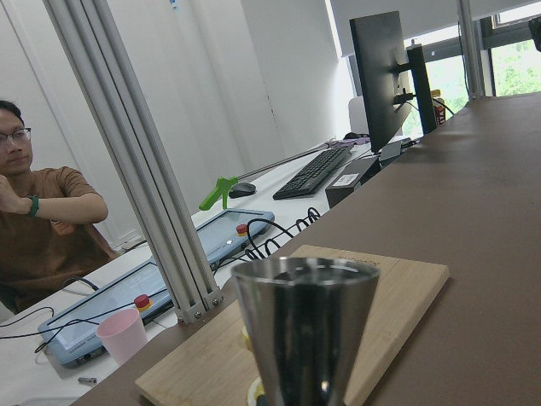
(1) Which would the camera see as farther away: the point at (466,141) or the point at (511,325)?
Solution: The point at (466,141)
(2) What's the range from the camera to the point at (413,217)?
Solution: 68.3 cm
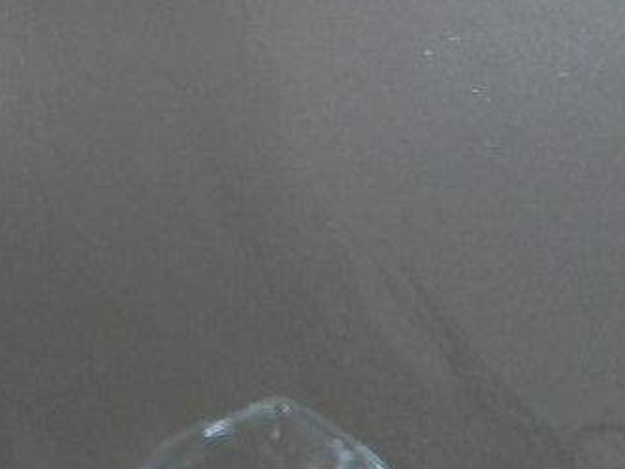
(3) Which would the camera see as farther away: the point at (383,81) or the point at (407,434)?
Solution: The point at (383,81)
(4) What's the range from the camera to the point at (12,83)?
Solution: 27.0 cm
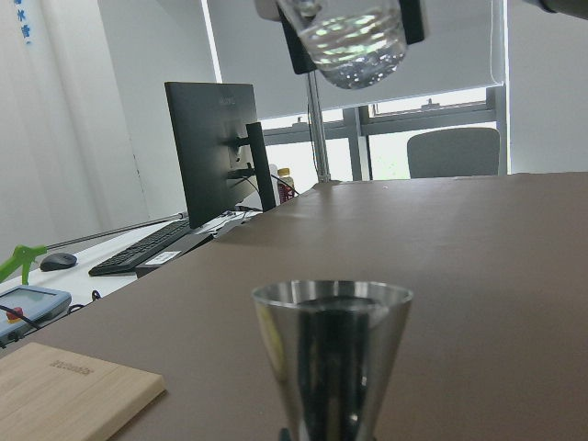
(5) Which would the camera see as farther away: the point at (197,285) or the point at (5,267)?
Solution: The point at (5,267)
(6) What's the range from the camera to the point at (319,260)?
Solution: 73.9 cm
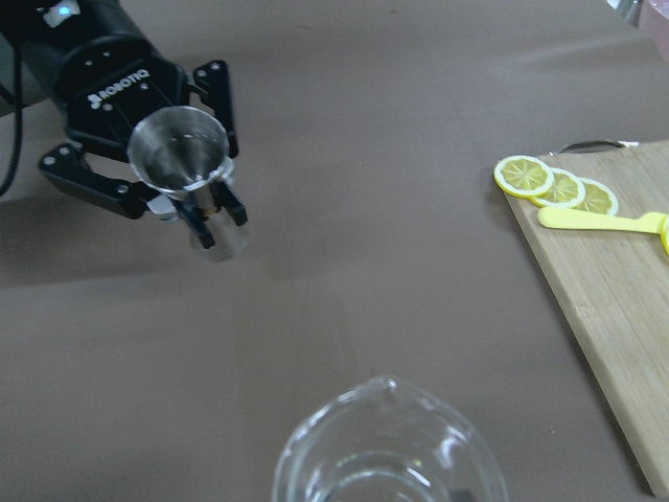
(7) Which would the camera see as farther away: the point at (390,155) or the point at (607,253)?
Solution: The point at (390,155)
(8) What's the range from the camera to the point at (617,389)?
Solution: 37.8 cm
